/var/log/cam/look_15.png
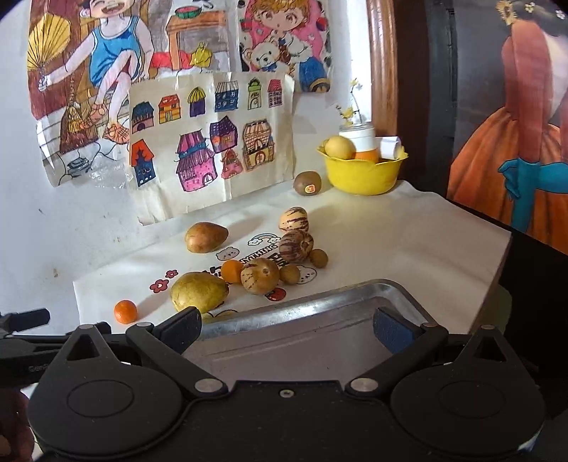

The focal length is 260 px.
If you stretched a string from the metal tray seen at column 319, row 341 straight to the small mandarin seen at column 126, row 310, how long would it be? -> About 252 millimetres apart.
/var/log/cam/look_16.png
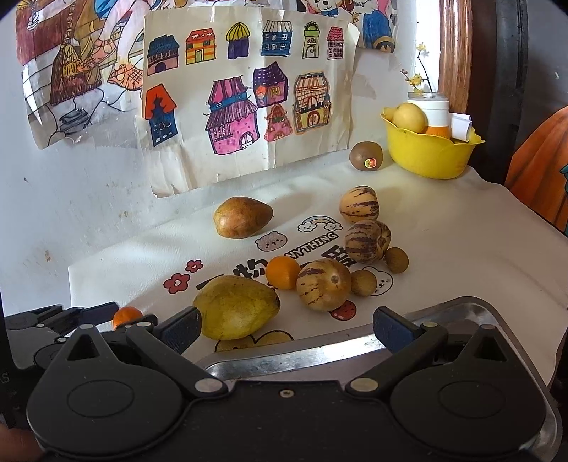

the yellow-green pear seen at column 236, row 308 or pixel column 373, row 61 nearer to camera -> The yellow-green pear seen at column 236, row 308, it seems.
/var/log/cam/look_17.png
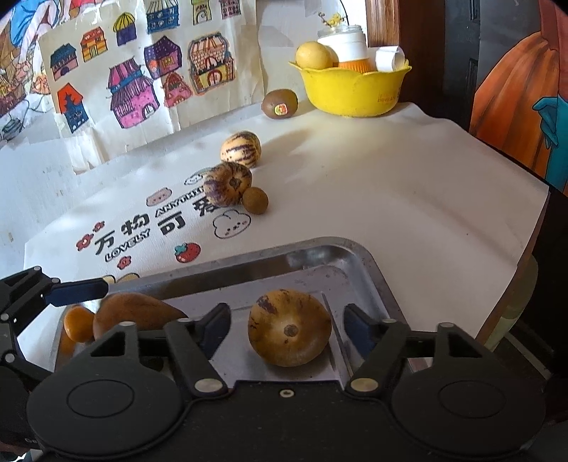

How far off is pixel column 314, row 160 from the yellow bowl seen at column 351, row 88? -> Roughly 146 millimetres.
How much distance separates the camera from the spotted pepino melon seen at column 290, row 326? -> I'd say 143 millimetres.
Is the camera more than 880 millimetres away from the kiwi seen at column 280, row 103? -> no
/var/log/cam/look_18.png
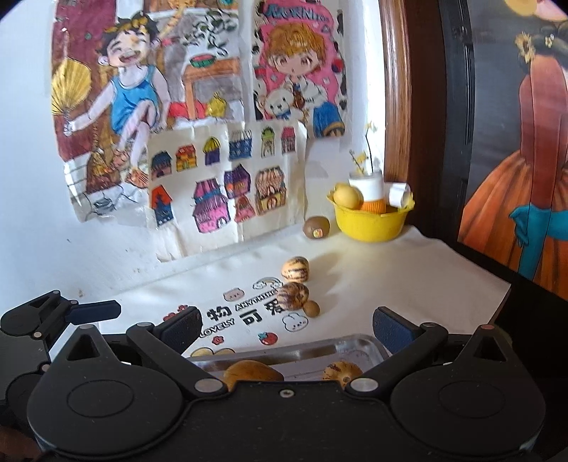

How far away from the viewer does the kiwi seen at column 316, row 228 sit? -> It's 629 millimetres away.
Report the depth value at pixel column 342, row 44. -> Somewhere near 519 millimetres.
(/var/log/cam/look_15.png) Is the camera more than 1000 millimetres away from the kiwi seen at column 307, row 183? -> no
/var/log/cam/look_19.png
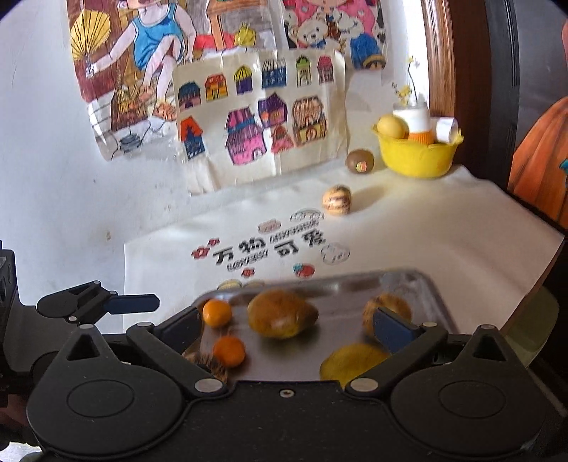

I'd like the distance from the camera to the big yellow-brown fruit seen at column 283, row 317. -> That's 256 millimetres.
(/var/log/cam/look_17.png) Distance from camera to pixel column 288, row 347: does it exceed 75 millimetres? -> yes
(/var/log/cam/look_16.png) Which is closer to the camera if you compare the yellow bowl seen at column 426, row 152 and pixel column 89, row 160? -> pixel column 89, row 160
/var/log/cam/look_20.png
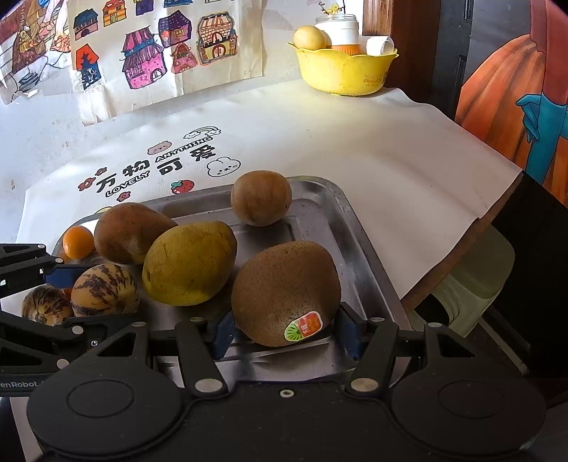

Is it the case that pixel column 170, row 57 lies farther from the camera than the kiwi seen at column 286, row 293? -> yes
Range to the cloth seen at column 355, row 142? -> 324 millimetres, roughly.
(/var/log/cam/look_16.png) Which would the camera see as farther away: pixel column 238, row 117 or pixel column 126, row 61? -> Pixel column 238, row 117.
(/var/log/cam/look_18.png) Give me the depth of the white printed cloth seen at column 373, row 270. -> Depth: 525 millimetres.
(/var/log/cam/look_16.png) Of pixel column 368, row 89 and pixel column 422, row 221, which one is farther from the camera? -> Pixel column 368, row 89 is farther.
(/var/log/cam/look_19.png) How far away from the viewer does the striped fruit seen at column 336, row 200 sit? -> The depth is 428 millimetres.
